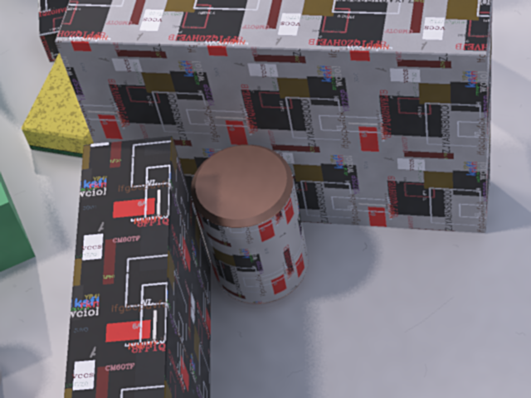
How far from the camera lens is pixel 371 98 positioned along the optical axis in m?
0.884

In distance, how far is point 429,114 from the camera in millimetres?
887

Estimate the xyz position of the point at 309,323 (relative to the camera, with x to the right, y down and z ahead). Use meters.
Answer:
(0.033, 0.094, 0.965)

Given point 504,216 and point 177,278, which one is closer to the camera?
point 177,278

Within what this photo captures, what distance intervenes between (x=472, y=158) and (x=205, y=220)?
19.6 centimetres

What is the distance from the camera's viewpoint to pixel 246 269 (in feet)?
3.081

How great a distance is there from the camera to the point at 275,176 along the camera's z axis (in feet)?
2.994

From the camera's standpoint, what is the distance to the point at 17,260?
1030 millimetres

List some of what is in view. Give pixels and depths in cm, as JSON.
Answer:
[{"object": "box", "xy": [304, 95], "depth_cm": 89.4}]

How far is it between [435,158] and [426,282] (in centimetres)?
10.3

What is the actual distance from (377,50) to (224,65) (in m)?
0.109

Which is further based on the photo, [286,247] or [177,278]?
[286,247]

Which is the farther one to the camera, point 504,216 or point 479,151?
point 504,216

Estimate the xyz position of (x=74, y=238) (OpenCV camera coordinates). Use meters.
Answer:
(-0.155, 0.032, 1.042)

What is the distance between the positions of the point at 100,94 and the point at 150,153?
0.084 metres

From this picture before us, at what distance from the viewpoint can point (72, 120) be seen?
107.9 cm

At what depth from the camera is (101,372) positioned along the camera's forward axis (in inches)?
30.57

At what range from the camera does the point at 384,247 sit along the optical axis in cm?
99.7
